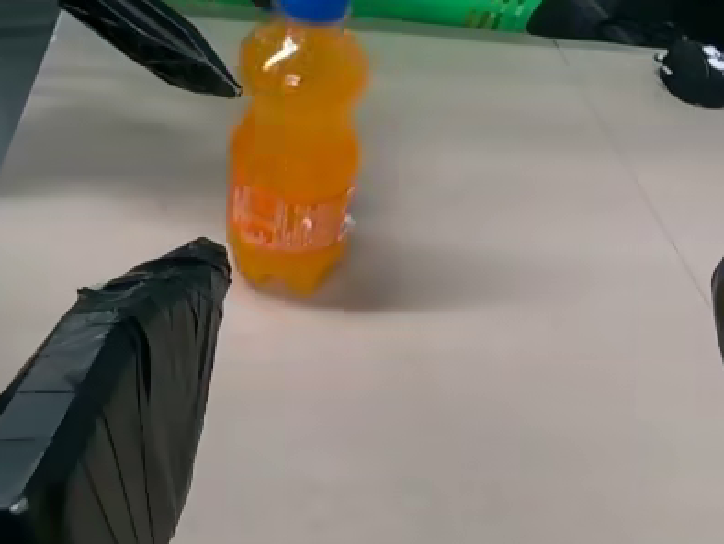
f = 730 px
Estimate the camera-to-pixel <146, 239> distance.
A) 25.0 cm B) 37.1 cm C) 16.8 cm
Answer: B)
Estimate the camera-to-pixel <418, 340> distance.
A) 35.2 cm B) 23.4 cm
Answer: A)
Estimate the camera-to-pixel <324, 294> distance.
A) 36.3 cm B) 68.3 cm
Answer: A)
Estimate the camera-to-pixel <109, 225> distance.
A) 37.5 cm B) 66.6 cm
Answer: A)
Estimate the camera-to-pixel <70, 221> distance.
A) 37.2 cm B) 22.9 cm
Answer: A)
